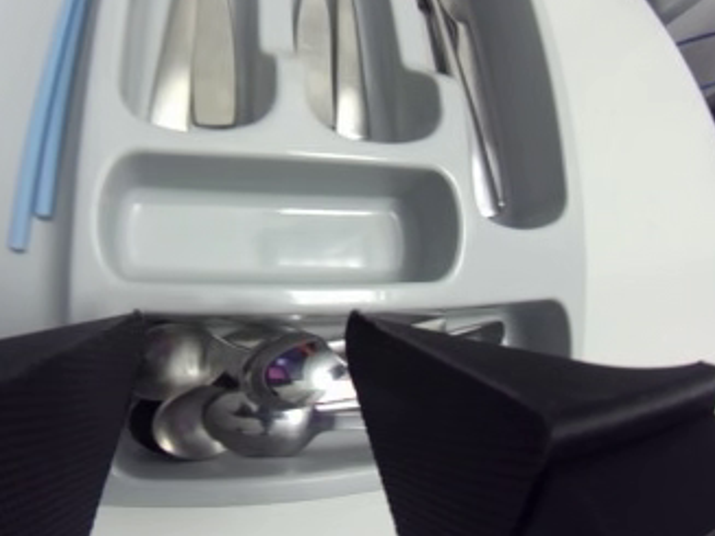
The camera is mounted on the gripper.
**Taking 8cm as the threshold, is the blue stick at column 53, row 73 beyond it from the camera?**
Yep.

**Would the spot at pixel column 337, row 77 be farther from the viewpoint than the spot at pixel column 143, row 265?**
Yep.

**Which sits further from the lens, the spot at pixel column 112, row 136 or the spot at pixel column 344, row 475?**
The spot at pixel column 344, row 475.

**Along the viewing direction, how far away is the spot at pixel column 241, row 261 (cm)? A rough figure will do.**
18cm.

